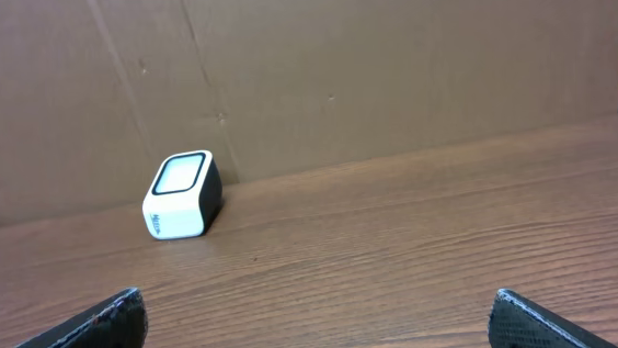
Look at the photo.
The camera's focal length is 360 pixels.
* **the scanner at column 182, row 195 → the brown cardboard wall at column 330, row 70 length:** 11.7 inches
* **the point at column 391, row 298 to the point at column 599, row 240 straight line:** 8.5 inches
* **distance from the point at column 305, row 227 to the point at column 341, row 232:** 2.1 inches
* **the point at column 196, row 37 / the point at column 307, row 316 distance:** 17.9 inches
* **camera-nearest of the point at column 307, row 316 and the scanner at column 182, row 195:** The point at column 307, row 316
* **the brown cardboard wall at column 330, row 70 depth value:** 22.6 inches
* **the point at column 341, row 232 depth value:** 17.7 inches
